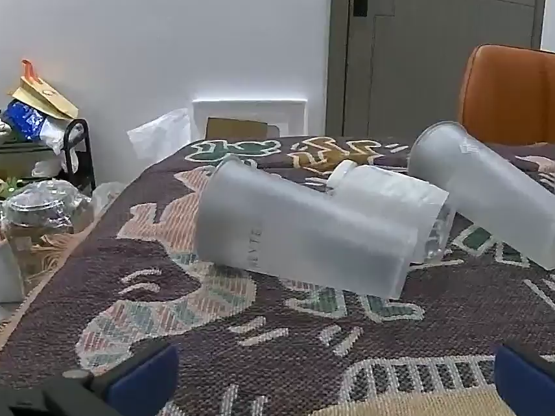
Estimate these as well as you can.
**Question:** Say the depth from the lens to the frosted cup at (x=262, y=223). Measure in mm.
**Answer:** 317 mm.

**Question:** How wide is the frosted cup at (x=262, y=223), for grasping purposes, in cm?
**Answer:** 6.3 cm.

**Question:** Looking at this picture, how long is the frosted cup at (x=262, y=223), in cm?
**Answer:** 14.5 cm.

